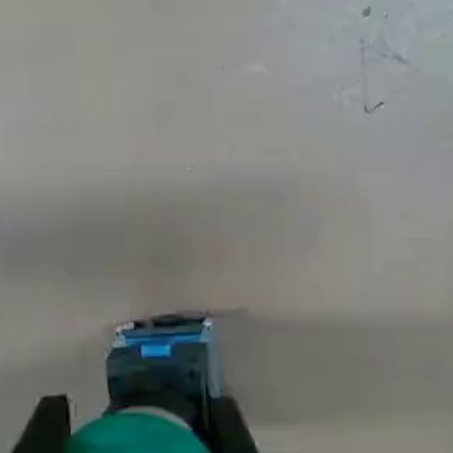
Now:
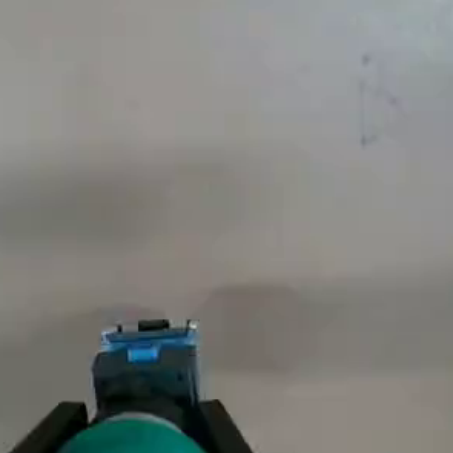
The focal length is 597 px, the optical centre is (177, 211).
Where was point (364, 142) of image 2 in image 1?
[373, 107]
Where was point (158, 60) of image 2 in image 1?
[126, 16]
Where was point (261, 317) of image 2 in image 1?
[254, 322]
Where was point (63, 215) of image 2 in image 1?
[19, 202]
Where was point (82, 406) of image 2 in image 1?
on the gripper
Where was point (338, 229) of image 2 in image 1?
[344, 214]
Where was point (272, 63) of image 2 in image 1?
[260, 16]
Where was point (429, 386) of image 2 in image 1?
out of view
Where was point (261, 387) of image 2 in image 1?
[256, 408]
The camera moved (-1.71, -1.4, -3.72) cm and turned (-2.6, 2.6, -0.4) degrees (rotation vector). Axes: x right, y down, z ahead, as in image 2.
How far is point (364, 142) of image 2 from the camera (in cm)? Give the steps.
Match in image 1: (373, 107)
Lens distortion: small
Corrected for the turn = (373, 107) rotated by (2.6, -2.6, 0.4) degrees = (346, 82)
Disparity in y = 82 - 142 = -60 px
Pixels from centre = 82 - 211 = -129 px
Depth = (focal length * move down - pixels from centre * move ahead) / disparity = (597 * (-1.4) - (-129) * (-3.72)) / (-60) = (-835.8 - 479.88) / (-60) = -1315.68 / (-60) = 21.9 cm
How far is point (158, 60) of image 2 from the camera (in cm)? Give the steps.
Match in image 1: (126, 16)
Lens distortion: small
Corrected for the turn = (126, 16) rotated by (2.6, -2.6, 0.4) degrees = (99, -16)
Disparity in y = -16 - 60 = -76 px
Pixels from centre = -16 - 211 = -227 px
Depth = (focal length * move down - pixels from centre * move ahead) / disparity = (597 * (-1.4) - (-227) * (-3.72)) / (-76) = (-835.8 - 844.44) / (-76) = -1680.24 / (-76) = 22.1 cm
